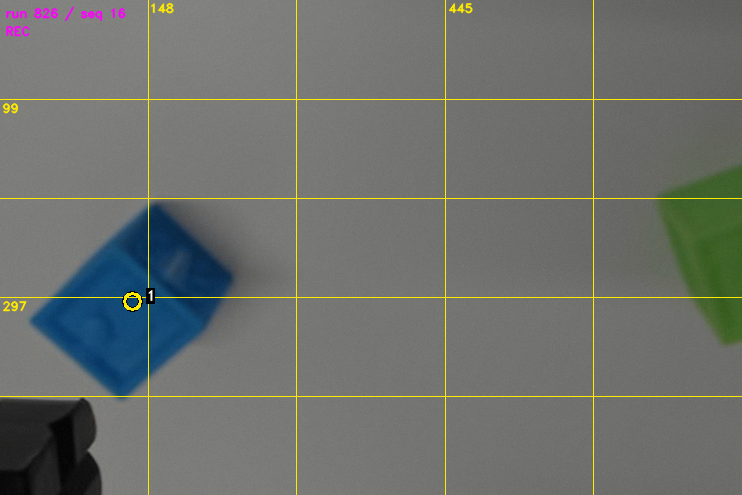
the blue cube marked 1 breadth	0.07m
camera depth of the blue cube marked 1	0.36m
